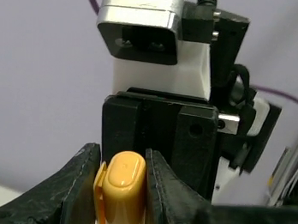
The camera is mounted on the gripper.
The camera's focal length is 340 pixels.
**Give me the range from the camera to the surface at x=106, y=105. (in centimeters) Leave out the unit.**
18.1

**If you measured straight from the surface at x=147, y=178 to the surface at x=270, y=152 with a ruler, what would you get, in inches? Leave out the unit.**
27.5

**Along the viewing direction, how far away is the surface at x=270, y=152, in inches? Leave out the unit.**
29.6

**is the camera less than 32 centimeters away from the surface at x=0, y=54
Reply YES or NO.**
NO

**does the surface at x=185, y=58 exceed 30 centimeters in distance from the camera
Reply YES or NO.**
NO

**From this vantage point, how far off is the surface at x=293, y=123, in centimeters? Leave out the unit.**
72.6

